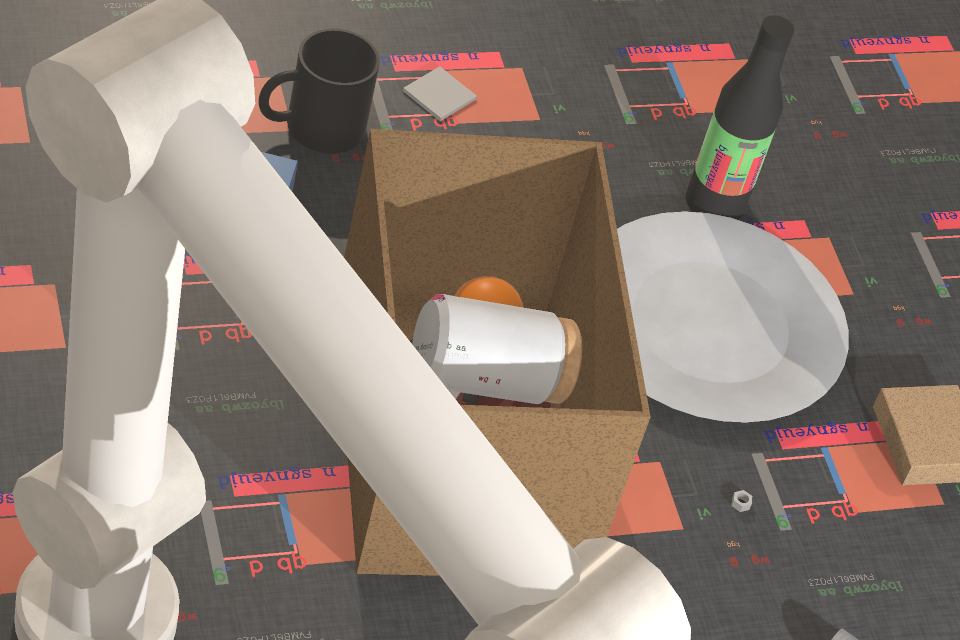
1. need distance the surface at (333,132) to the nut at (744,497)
0.5 meters
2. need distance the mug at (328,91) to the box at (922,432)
0.6 meters
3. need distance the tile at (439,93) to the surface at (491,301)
0.4 meters
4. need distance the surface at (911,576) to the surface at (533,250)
0.4 meters
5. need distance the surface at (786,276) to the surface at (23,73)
0.8 meters
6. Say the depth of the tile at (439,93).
2.5 meters
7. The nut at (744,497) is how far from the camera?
2.2 meters
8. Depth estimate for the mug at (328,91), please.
2.3 meters
